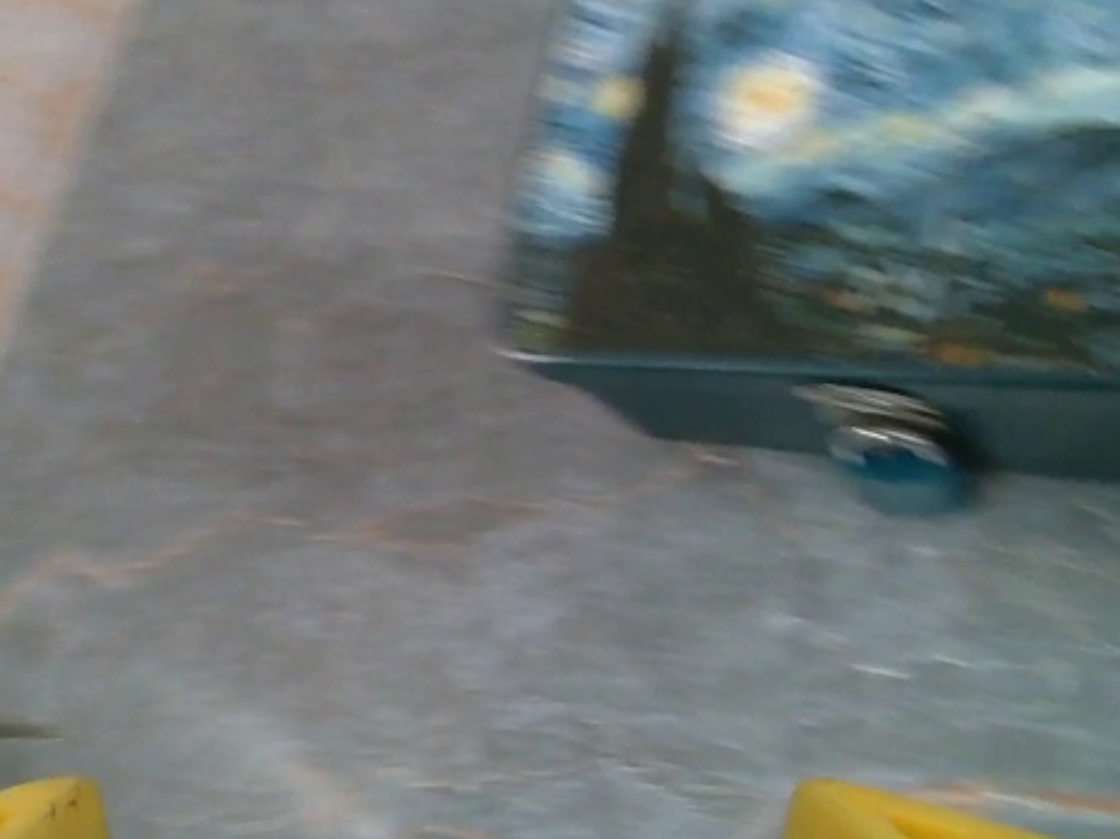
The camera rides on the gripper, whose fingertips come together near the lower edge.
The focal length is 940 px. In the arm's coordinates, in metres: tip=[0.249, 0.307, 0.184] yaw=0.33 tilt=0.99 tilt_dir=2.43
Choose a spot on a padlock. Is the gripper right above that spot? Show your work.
Padlock: pixel (907, 463)
Spot straight below the gripper: (882, 815)
Error right in the picture ~ 0.023 m
Error up in the picture ~ 0.076 m
Picture right, in the arm's axes = (cos(yaw), sin(yaw)) = (cos(0.33), sin(0.33)) = (0.946, 0.324)
Picture up, in the arm's axes = (-sin(yaw), cos(yaw)) = (-0.324, 0.946)
Move = error right * picture right + error up * picture up = 0.023 * (0.946, 0.324) + 0.076 * (-0.324, 0.946) = (-0.003, 0.079) m
Target = tip + move = (0.249, 0.307) + (-0.003, 0.079) = (0.246, 0.386) m
Distance to move = sqrt((-0.003)**2 + 0.079**2) = 0.079 m
Lined up (within 0.02 m)? 0.079 >= 0.02, so no
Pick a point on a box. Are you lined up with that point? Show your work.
Box: pixel (890, 133)
Spot straight below the gripper: (882, 815)
Error right in the picture ~ 0.039 m
Error up in the picture ~ 0.126 m
Picture right, in the arm's axes = (cos(yaw), sin(yaw)) = (cos(0.33), sin(0.33)) = (0.946, 0.324)
Picture up, in the arm's axes = (-sin(yaw), cos(yaw)) = (-0.324, 0.946)
Move = error right * picture right + error up * picture up = 0.039 * (0.946, 0.324) + 0.126 * (-0.324, 0.946) = (-0.004, 0.132) m
Target = tip + move = (0.249, 0.307) + (-0.004, 0.132) = (0.245, 0.439) m
Distance to move = sqrt((-0.004)**2 + 0.132**2) = 0.132 m
Lined up (within 0.02 m)? 0.132 >= 0.02, so no
